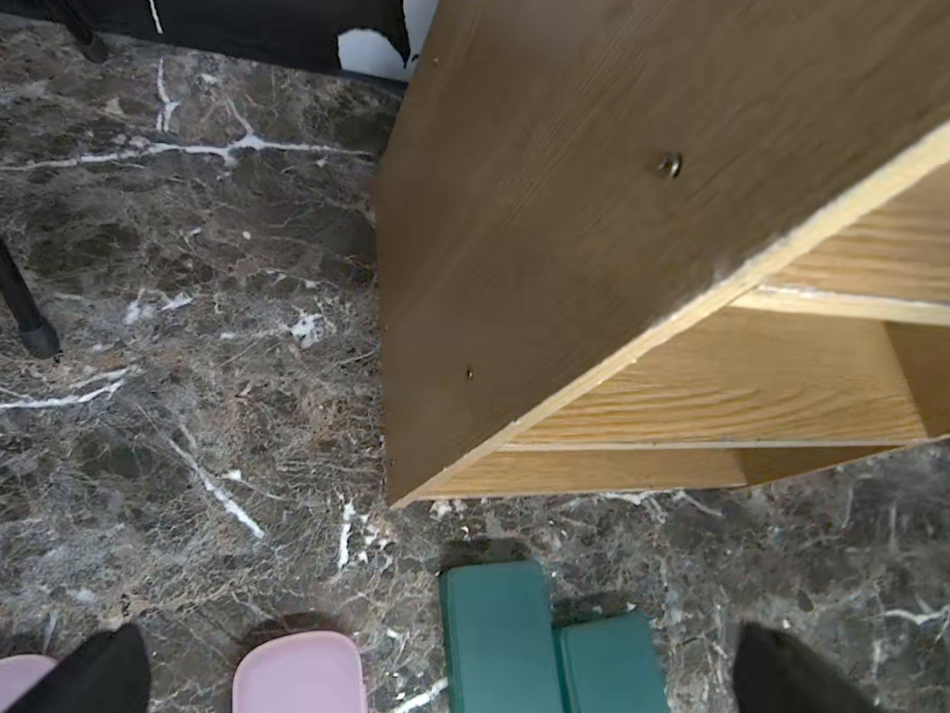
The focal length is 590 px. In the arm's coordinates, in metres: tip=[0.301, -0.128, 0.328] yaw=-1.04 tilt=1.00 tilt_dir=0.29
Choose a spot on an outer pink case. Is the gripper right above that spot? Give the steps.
Outer pink case: at (300, 699)
Spot straight below the gripper: (273, 659)
Gap right in the picture ~ 0.018 m
Gap up in the picture ~ -0.020 m
Picture right, in the arm's axes = (cos(yaw), sin(yaw)) = (cos(-1.04), sin(-1.04)) = (0.506, -0.862)
Picture up, in the arm's axes = (-sin(yaw), cos(yaw)) = (0.862, 0.506)
Move = gap right * picture right + gap up * picture up = 0.018 * (0.506, -0.862) + (-0.020) * (0.862, 0.506) = (-0.008, -0.026) m
Goal = tip + move = (0.301, -0.128) + (-0.008, -0.026) = (0.293, -0.154) m
Length of the move = sqrt((-0.008)**2 + (-0.026)**2) = 0.027 m
Lined up (within 0.02 m)? 0.027 >= 0.02, so no
